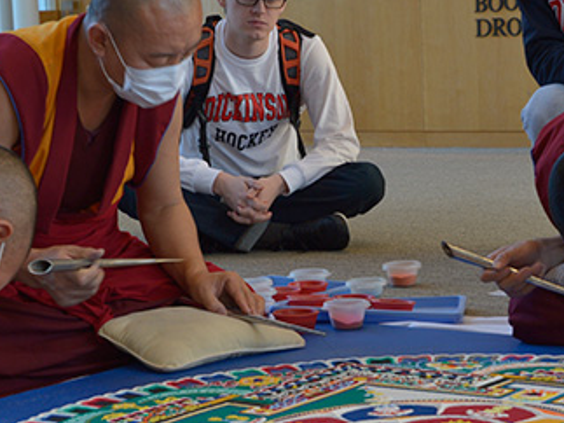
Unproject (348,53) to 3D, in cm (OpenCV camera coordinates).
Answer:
(38, -91, 771)

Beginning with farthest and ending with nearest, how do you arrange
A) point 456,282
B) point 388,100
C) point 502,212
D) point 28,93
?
point 388,100, point 502,212, point 456,282, point 28,93

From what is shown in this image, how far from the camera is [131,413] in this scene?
8.11 ft

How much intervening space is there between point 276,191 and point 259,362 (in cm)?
137

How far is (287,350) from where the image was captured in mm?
2940

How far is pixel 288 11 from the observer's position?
797 centimetres

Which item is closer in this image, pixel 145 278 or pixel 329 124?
pixel 145 278

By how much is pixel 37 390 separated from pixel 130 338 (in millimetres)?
228

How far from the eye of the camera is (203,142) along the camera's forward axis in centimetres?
434

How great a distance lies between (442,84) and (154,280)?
4.60m

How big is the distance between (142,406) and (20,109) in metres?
0.63

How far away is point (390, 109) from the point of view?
764cm

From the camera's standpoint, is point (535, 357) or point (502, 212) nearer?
point (535, 357)

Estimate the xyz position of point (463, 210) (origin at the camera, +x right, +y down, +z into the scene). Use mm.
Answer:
(700, -4, 5138)

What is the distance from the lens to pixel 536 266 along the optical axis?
286cm

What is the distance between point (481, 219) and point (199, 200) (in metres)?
1.08

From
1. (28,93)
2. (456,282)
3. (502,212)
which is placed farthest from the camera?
(502,212)

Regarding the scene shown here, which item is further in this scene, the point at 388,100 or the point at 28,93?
the point at 388,100

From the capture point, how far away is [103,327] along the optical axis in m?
2.86

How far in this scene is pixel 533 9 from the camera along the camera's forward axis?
13.1 feet

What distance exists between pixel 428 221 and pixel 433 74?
2.63 meters

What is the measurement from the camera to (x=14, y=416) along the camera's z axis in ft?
8.22

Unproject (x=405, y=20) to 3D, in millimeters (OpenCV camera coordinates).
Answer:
(693, -1068, 7484)
